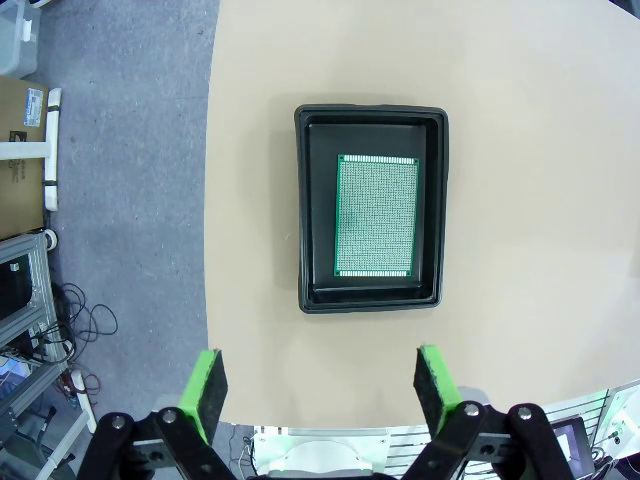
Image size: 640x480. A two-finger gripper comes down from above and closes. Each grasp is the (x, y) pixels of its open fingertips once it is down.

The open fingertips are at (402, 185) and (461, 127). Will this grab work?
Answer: Yes

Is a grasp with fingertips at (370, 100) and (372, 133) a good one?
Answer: Yes

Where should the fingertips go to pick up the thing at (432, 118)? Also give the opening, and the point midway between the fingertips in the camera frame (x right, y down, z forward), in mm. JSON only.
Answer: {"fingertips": [[280, 212], [329, 209]], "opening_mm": 46, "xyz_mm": [-15, -31, 337]}

